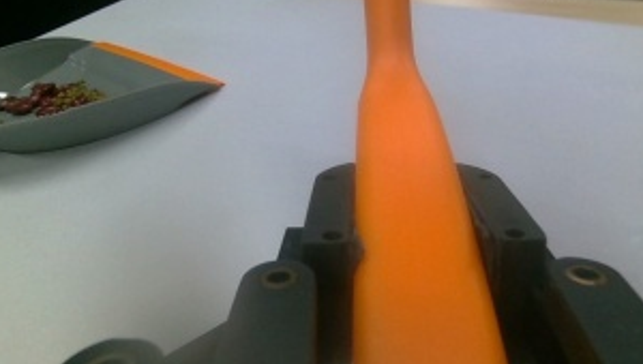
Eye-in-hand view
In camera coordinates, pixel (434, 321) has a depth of 7.0 cm.
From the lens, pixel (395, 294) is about 7.5 cm away.
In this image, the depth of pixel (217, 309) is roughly 18.4 cm.
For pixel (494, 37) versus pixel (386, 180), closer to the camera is pixel (386, 180).
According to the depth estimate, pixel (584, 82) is 25.5 cm from the camera.
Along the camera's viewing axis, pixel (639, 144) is 20.8 cm out.
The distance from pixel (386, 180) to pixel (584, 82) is 21.9 cm.
